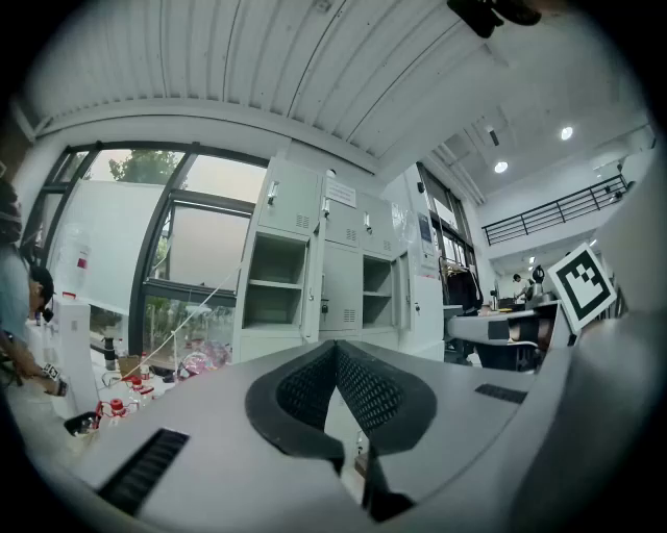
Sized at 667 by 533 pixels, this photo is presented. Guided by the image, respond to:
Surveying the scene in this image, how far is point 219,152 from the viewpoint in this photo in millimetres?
1356

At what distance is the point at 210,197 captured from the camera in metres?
1.216

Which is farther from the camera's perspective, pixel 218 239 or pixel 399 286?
pixel 218 239

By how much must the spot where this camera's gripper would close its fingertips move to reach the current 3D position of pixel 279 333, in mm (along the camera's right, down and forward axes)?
(-252, 251, 540)

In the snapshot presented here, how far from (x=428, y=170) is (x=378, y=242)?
4887 mm

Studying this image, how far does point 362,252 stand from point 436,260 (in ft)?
6.473

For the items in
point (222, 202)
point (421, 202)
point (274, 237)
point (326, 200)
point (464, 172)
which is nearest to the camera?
point (274, 237)

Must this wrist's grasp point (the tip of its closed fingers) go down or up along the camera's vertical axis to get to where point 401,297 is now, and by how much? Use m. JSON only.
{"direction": "down", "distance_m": 0.134}

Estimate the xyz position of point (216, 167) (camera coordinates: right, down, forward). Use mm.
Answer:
(-1337, -1116, 1362)

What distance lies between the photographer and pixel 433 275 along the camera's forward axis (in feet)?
7.096

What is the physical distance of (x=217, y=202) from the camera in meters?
1.246

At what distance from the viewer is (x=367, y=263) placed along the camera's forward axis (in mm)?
1167

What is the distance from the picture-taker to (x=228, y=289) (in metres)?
1.215

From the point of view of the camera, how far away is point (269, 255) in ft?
3.679

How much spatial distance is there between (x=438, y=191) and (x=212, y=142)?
554.1 centimetres

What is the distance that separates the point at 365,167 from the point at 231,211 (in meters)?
1.696

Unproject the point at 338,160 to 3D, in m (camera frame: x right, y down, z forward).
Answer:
(0.043, -1.289, 1.730)

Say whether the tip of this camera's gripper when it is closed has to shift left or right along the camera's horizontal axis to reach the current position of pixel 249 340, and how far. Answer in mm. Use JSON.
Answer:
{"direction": "left", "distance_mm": 367}

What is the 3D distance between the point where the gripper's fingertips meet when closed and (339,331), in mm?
737

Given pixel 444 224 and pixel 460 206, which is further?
pixel 460 206

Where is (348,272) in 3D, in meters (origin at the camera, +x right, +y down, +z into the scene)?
(0.078, 0.038, 0.883)

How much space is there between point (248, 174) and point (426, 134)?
2.007m

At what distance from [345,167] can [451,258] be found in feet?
11.531

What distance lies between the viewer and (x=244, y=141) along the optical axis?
1352 millimetres

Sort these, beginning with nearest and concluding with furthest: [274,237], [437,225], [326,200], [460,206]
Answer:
[274,237] < [326,200] < [437,225] < [460,206]

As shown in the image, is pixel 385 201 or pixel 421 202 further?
pixel 421 202

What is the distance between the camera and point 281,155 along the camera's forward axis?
4.439ft
